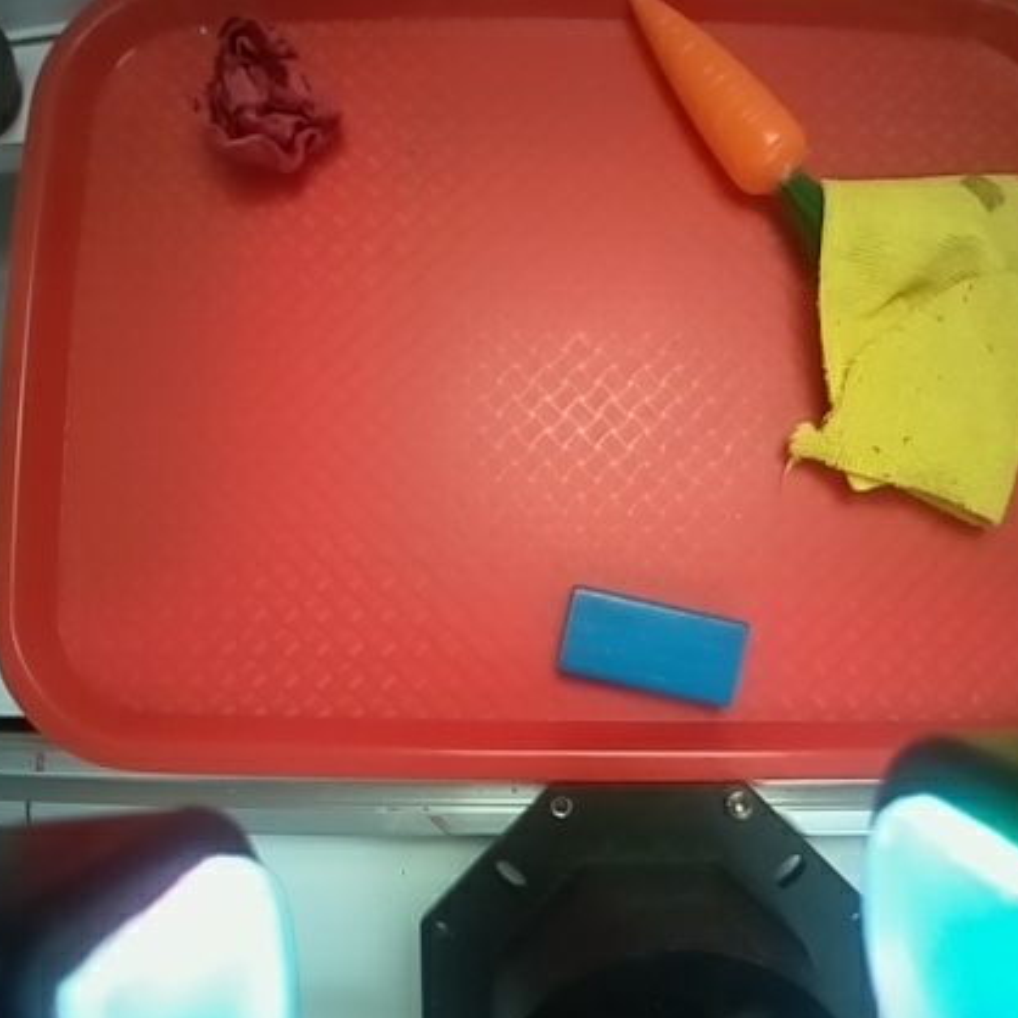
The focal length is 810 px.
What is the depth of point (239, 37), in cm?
25.8
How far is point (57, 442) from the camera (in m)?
0.283
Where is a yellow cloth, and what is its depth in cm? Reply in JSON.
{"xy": [943, 344], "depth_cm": 28.0}
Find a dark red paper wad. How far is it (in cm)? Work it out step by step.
Pixel: (266, 93)
Opposite edges: (217, 42), (303, 166)
Span in pixels = sqrt((303 - 217)**2 + (166 - 42)**2) = 151 px
Actual span ~ 4.9 cm
Distance from the camera = focal length * actual span / span in pixels = 810 * 4.9 / 151 = 26.3 cm
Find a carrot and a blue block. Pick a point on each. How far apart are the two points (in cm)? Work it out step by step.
Carrot: at (717, 88), depth ~ 28.0 cm
Blue block: at (653, 646), depth ~ 27.8 cm
Difference in the image plane ~ 20.0 cm
Depth difference = 28.0 - 27.8 = 0.2 cm
Straight-line distance = sqrt(difference in the image plane**2 + depth difference**2) = sqrt(20.0**2 + 0.2**2) = 20.0 cm
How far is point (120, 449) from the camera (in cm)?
28.5
